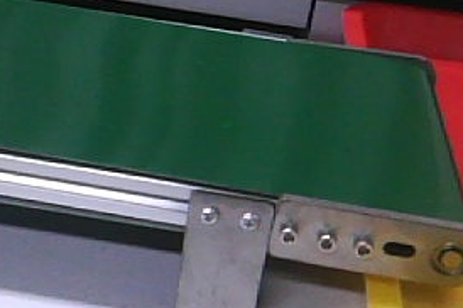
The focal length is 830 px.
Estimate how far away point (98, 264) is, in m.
0.38
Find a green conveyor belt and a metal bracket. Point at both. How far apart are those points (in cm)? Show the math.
Green conveyor belt: at (92, 87), depth ≈ 38.0 cm
Metal bracket: at (227, 234), depth ≈ 32.7 cm
Gap in the image plane ≈ 8.5 cm
Depth gap = 38.0 - 32.7 = 5.3 cm
Total distance = √(gap in the image plane² + depth gap²) = √(8.5² + 5.3²) = 10.0 cm
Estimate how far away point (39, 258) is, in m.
0.38
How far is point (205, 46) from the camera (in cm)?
42.8
